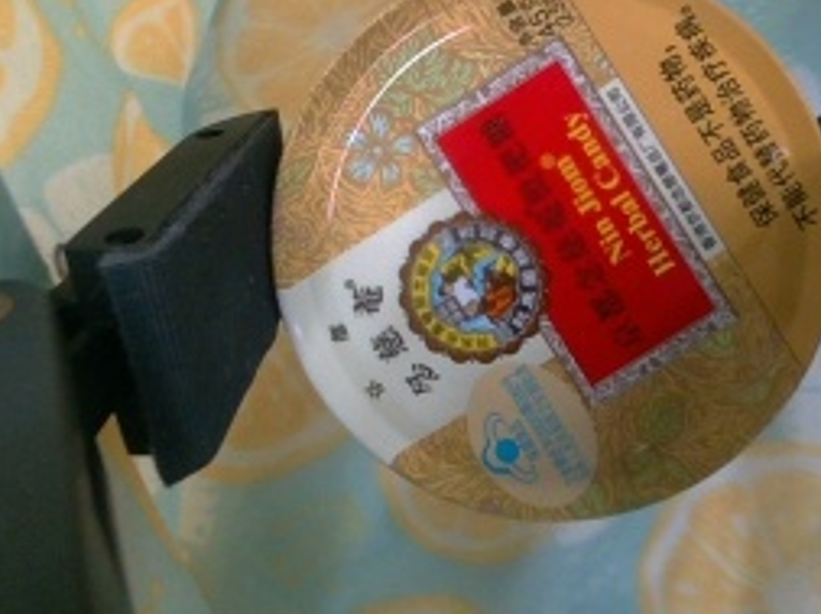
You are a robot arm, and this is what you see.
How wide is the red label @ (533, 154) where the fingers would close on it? ~13 millimetres
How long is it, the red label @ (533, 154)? ~33 millimetres
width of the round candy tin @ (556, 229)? ~64 millimetres
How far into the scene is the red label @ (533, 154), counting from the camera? ~79 millimetres
